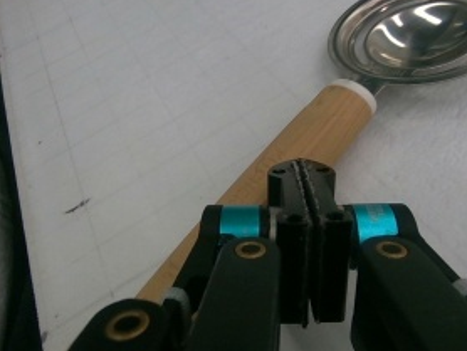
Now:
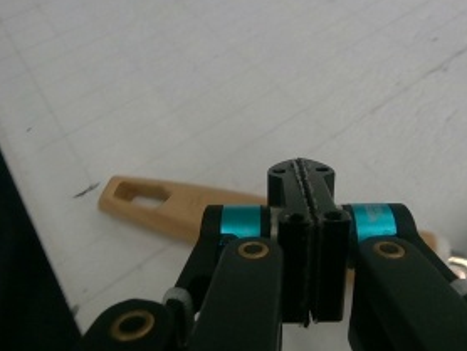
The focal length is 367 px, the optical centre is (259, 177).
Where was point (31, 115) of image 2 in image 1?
[44, 127]
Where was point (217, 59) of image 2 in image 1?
[228, 61]
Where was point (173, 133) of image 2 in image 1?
[171, 144]
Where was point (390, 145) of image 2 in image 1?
[417, 155]
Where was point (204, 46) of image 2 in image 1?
[216, 48]
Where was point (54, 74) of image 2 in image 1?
[72, 86]
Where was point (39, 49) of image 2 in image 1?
[64, 62]
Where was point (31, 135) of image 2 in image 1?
[40, 147]
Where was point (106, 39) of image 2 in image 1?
[124, 47]
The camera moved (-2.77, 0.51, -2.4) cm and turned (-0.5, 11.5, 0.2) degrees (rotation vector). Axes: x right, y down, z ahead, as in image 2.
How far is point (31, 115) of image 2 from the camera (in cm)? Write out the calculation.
In image 1: (44, 127)
Lens distortion: small
Without the rotation = (44, 127) rotated by (0.5, -11.5, -0.2) degrees = (-70, 117)
Disparity in x = -70 - 31 = -101 px
Pixels from centre = -70 - 259 = -329 px
Depth = (focal length · move right - pixels from centre · move ahead) / disparity = (367 · (-2.77) - (-329) · (-2.4)) / (-101) = (-1016.59 - 789.6) / (-101) = -1806.19 / (-101) = 17.9 cm
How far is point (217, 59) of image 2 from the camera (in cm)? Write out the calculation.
In image 1: (228, 61)
Lens distortion: small
Without the rotation = (228, 61) rotated by (0.5, -11.5, -0.2) degrees = (151, 53)
Disparity in x = 151 - 217 = -66 px
Pixels from centre = 151 - 259 = -108 px
Depth = (focal length · move right - pixels from centre · move ahead) / disparity = (367 · (-2.77) - (-108) · (-2.4)) / (-66) = (-1016.59 - 259.2) / (-66) = -1275.79 / (-66) = 19.3 cm
